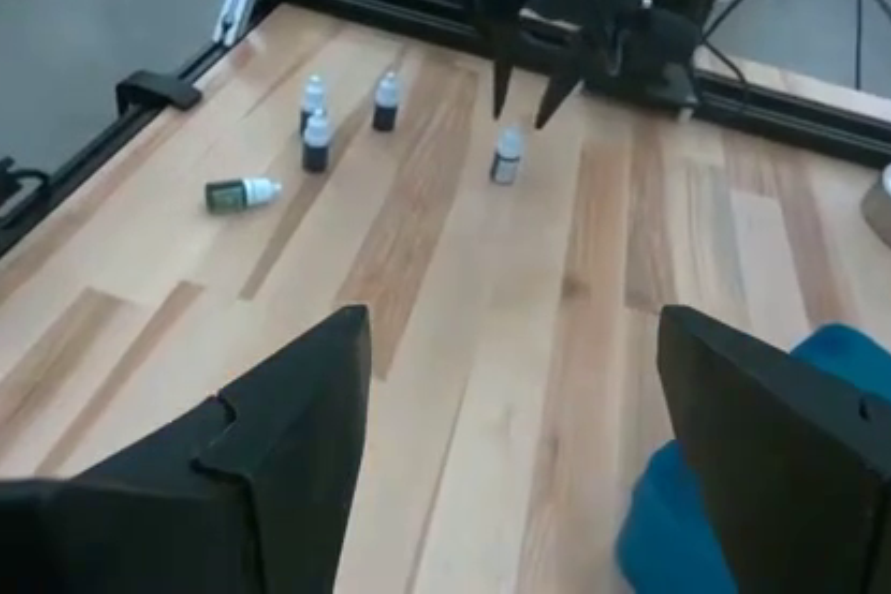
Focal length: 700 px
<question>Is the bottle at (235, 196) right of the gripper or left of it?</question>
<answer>Left!</answer>
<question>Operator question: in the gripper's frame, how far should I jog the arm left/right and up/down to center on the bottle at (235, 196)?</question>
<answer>Left: 15.0 cm and down: 9.4 cm.</answer>
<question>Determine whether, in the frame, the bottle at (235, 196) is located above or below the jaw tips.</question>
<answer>Above.</answer>
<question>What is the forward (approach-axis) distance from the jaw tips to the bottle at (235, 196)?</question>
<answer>Roughly 33.2 cm.</answer>
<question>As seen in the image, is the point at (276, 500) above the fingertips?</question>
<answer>No.</answer>
